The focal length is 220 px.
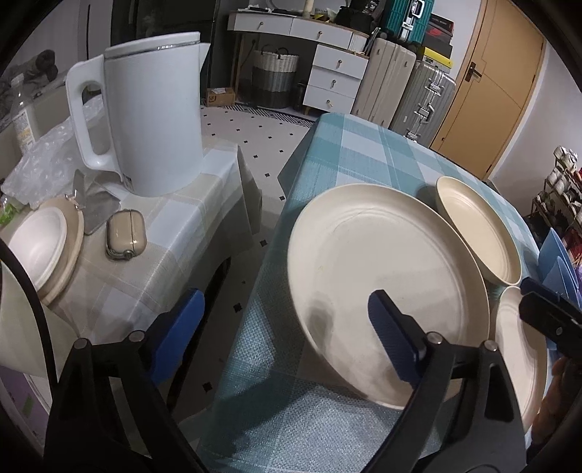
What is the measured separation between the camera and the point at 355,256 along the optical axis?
0.175m

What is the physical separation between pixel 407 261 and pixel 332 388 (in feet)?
0.421

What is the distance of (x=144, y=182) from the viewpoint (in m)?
0.270

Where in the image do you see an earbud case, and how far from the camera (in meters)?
[126, 235], 0.210 meters

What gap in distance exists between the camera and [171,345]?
0.256 ft

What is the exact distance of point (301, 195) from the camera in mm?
214

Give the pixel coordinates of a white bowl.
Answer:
[38,247]

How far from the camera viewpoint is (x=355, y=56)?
3.528 ft

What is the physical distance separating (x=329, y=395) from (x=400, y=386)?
48mm

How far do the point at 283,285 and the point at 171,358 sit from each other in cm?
9.0

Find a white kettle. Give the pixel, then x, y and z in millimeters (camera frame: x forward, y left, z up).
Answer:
(153, 113), at (207, 158, 136)

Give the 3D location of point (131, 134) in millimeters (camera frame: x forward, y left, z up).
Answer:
(218, 196, 118)

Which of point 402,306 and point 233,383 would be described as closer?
point 233,383

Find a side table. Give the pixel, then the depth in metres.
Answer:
[189,218], 0.276 metres

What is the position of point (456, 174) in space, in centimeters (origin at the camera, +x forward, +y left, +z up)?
(37.4, -37.7, 11.6)

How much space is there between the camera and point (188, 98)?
0.234 metres

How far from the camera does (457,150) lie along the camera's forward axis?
5.526ft

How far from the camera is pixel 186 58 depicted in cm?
18.4

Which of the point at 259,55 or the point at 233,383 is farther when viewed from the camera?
the point at 259,55

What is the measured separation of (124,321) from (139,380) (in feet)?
0.591

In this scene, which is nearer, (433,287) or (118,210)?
(433,287)
